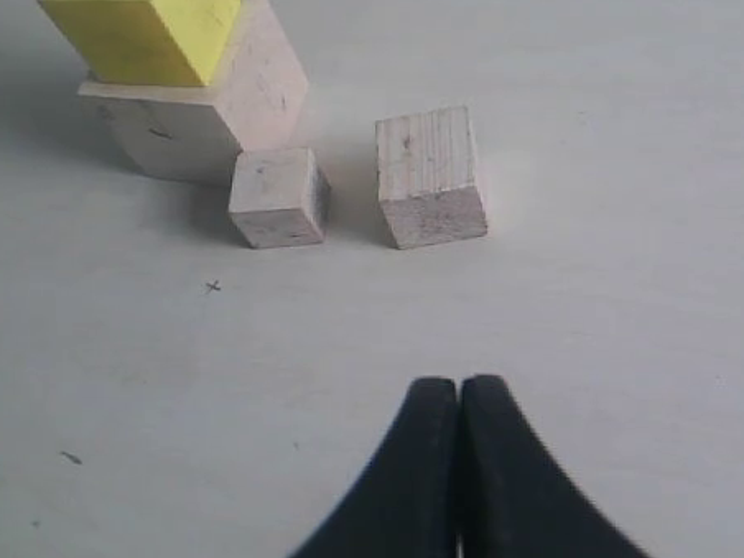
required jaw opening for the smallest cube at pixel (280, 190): 0.053 meters
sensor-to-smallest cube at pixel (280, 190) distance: 0.418 meters
